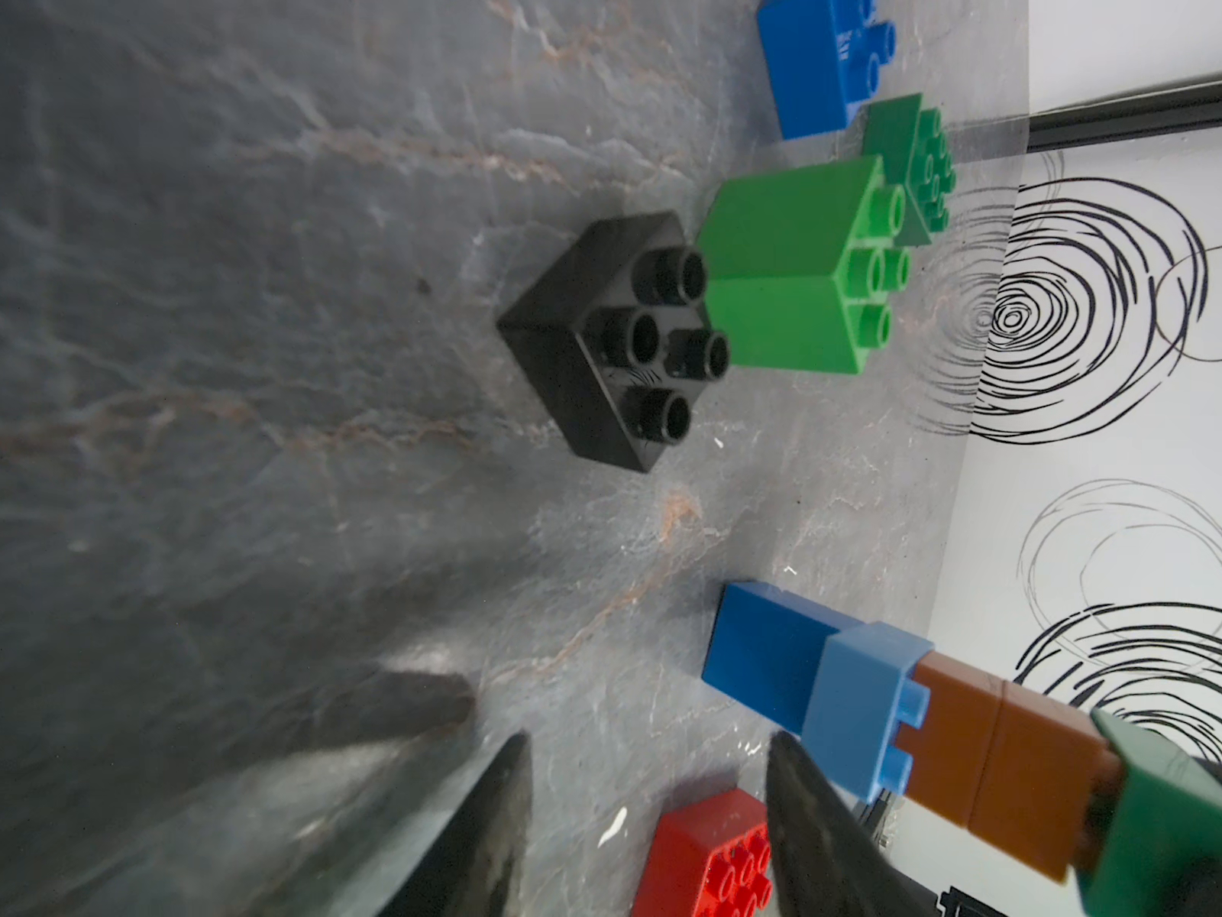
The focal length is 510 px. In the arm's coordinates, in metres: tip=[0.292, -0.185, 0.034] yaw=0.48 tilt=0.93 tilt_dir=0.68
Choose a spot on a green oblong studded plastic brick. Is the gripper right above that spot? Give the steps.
Green oblong studded plastic brick: pixel (1179, 823)
Going straight down, the gripper lands at: (546, 689)
Offset right in the picture ≈ 0.064 m
Offset up in the picture ≈ -0.018 m
Picture right, in the arm's axes = (cos(yaw), sin(yaw)) = (cos(0.48), sin(0.48)) = (0.887, 0.462)
Picture up, in the arm's axes = (-sin(yaw), cos(yaw)) = (-0.462, 0.887)
Move = offset right × picture right + offset up × picture up = 0.064 × (0.887, 0.462) + (-0.018) × (-0.462, 0.887) = (0.065, 0.014) m
Target = tip + move = (0.292, -0.185) + (0.065, 0.014) = (0.357, -0.171) m
Distance to move = √(0.065² + 0.014²) = 0.066 m
Lined up (within 0.02 m)? 0.066 ≥ 0.02, so no
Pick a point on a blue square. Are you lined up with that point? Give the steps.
Blue square: pixel (868, 695)
Going straight down, the gripper lands at: (546, 689)
Offset right in the picture ≈ 0.053 m
Offset up in the picture ≈ -0.012 m
Picture right, in the arm's axes = (cos(yaw), sin(yaw)) = (cos(0.48), sin(0.48)) = (0.887, 0.462)
Picture up, in the arm's axes = (-sin(yaw), cos(yaw)) = (-0.462, 0.887)
Move = offset right × picture right + offset up × picture up = 0.053 × (0.887, 0.462) + (-0.012) × (-0.462, 0.887) = (0.053, 0.014) m
Target = tip + move = (0.292, -0.185) + (0.053, 0.014) = (0.345, -0.171) m
Distance to move = √(0.053² + 0.014²) = 0.055 m
Lined up (within 0.02 m)? 0.055 ≥ 0.02, so no
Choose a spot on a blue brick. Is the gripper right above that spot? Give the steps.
Blue brick: pixel (828, 43)
Going straight down, the gripper lands at: (546, 689)
Offset right in the picture ≈ 0.090 m
Offset up in the picture ≈ 0.131 m
Picture right, in the arm's axes = (cos(yaw), sin(yaw)) = (cos(0.48), sin(0.48)) = (0.887, 0.462)
Picture up, in the arm's axes = (-sin(yaw), cos(yaw)) = (-0.462, 0.887)
Move = offset right × picture right + offset up × picture up = 0.090 × (0.887, 0.462) + 0.131 × (-0.462, 0.887) = (0.019, 0.158) m
Target = tip + move = (0.292, -0.185) + (0.019, 0.158) = (0.311, -0.027) m
Distance to move = √(0.019² + 0.158²) = 0.159 m
Lined up (within 0.02 m)? 0.159 ≥ 0.02, so no
